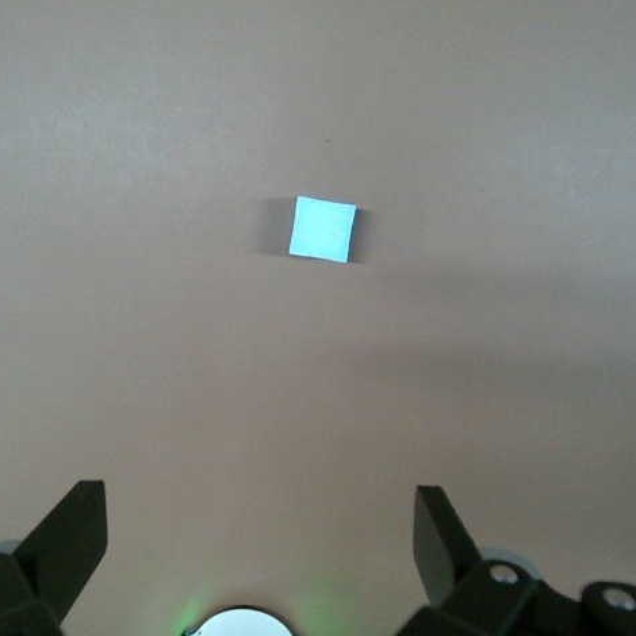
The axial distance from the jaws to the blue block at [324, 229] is 38.8 cm.
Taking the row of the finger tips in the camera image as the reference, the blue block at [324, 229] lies above it.
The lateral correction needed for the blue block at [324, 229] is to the right.
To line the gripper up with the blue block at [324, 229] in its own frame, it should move 4.1 cm to the right and 11.9 cm up.
